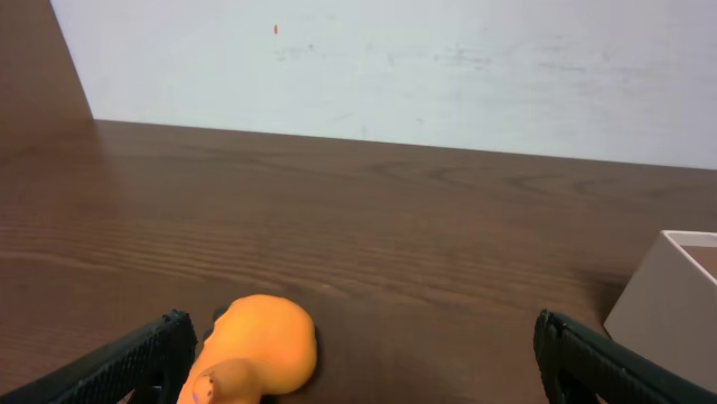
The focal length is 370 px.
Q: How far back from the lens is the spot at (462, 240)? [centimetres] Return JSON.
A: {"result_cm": 39.9}
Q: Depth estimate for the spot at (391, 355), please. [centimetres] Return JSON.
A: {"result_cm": 27.6}
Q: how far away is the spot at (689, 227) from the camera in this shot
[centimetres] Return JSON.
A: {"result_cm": 44.0}
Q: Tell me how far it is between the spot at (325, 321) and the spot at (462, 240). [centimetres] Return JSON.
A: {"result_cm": 18.0}
